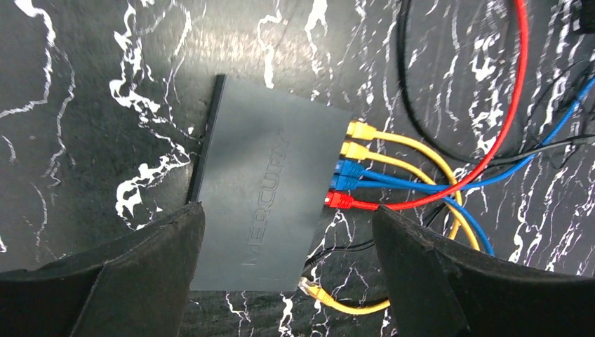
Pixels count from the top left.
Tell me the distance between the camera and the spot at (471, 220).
0.319m

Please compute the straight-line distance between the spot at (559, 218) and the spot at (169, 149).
0.538m

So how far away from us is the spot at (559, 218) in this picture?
0.441m

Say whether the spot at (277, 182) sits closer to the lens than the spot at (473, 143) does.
yes

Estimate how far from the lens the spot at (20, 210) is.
0.192m

